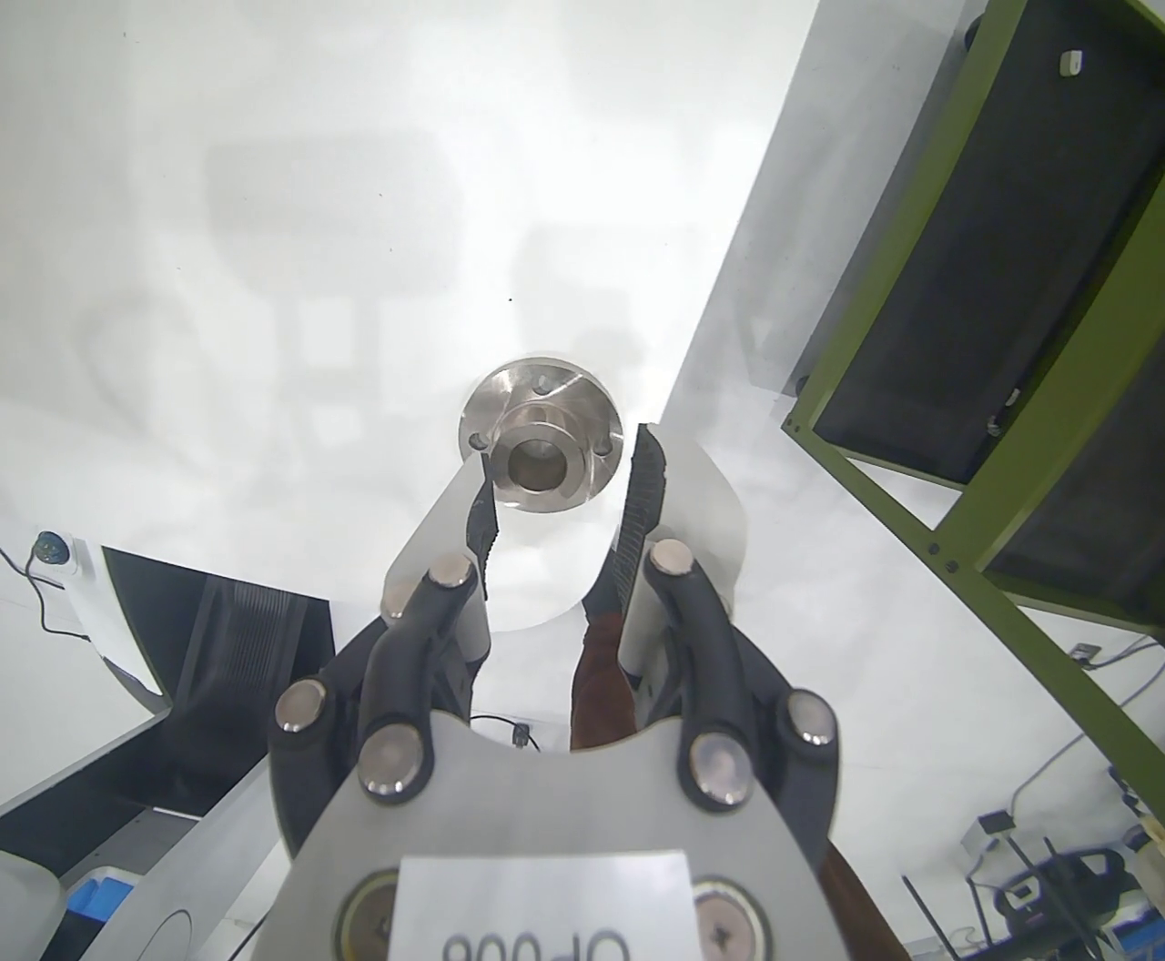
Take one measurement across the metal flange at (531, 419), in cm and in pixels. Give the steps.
True size: about 5.4 cm
Opposite edges: (492, 371), (594, 496)
Size in pixels = sqrt((594 - 492)^2 + (496 - 371)^2) = 161 px
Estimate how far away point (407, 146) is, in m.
0.12
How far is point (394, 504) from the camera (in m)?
0.17
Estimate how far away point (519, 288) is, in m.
0.13
